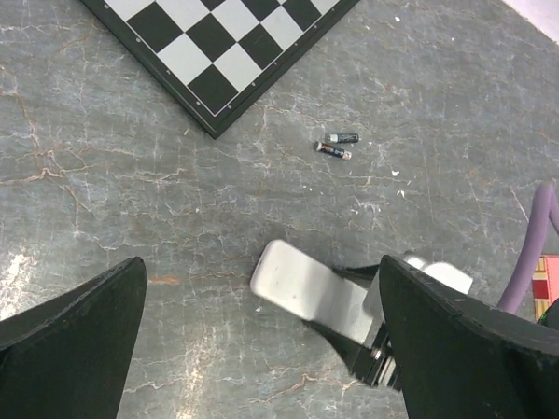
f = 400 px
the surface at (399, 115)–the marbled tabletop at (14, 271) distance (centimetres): 42.6
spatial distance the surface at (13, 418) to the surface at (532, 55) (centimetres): 77.5
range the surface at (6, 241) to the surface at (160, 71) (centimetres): 18.1
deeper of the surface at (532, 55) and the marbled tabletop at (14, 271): surface at (532, 55)
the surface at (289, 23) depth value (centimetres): 41.1
